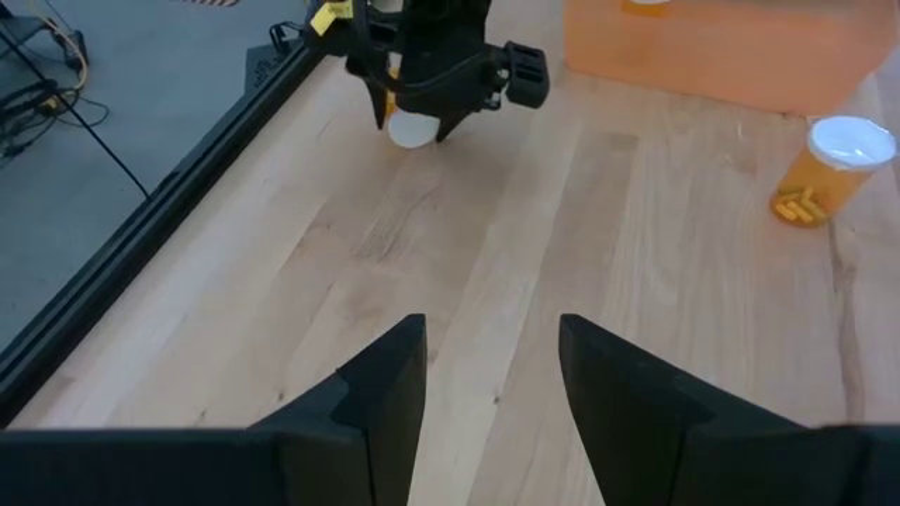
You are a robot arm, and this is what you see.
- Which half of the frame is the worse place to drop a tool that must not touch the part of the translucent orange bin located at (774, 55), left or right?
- right
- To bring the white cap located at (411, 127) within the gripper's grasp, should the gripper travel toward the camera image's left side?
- yes
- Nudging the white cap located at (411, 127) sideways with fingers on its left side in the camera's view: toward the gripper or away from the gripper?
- toward the gripper
